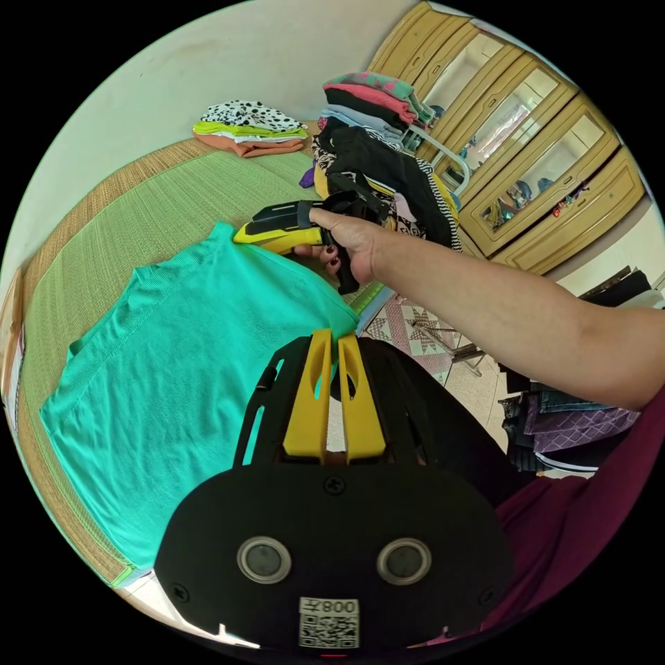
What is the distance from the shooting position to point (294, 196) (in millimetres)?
399

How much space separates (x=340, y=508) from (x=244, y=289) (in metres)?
0.291

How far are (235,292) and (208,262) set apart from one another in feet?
0.283

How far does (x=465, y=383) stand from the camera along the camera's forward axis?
113.9 centimetres

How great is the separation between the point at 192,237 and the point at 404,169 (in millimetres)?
496

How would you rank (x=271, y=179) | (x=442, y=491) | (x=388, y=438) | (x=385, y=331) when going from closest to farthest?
1. (x=442, y=491)
2. (x=388, y=438)
3. (x=271, y=179)
4. (x=385, y=331)

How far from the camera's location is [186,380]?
21.6 cm

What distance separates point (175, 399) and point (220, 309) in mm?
144

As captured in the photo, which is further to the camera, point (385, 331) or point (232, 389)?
point (385, 331)

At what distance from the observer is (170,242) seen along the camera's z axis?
0.282 meters

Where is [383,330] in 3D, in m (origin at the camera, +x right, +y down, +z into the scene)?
(0.260, -0.038, 1.004)

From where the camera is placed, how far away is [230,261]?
0.275m

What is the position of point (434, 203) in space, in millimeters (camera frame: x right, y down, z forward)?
(258, -343, 389)

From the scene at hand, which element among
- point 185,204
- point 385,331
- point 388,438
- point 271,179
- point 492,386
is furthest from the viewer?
point 492,386

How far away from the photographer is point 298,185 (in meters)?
0.416

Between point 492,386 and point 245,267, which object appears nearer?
point 245,267

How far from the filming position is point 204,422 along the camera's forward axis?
207 millimetres

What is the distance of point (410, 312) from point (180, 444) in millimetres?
1171

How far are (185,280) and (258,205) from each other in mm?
242

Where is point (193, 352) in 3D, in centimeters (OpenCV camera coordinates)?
(-19.8, 2.2, 23.1)

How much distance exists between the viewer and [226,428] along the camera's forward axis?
0.703 ft

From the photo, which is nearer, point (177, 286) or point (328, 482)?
point (328, 482)

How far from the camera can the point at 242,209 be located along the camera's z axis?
34.7 centimetres
